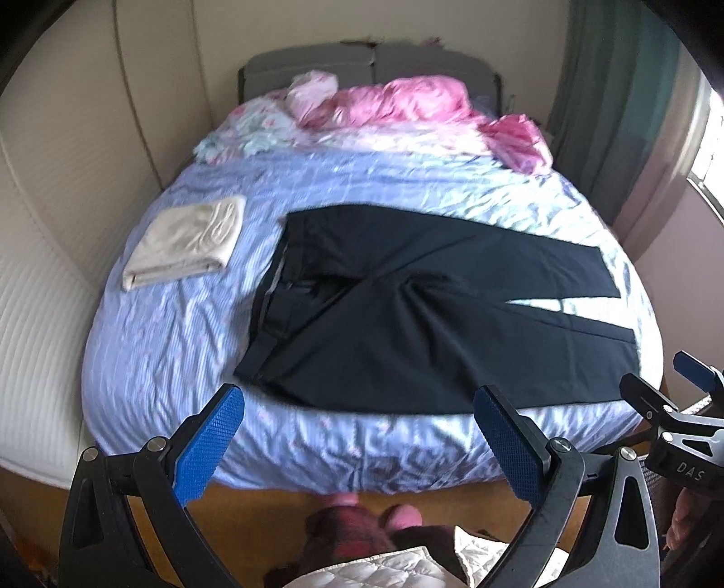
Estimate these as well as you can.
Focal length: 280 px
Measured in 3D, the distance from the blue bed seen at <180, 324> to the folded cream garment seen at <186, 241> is 20.8 cm.
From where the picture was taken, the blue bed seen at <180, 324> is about 48.1 cm away.
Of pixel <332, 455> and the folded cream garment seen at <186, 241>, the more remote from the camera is the folded cream garment seen at <186, 241>.
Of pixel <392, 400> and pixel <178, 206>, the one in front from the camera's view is pixel <392, 400>.
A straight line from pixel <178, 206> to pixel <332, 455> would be 80.3 cm long.
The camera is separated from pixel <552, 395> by 41.4 cm.
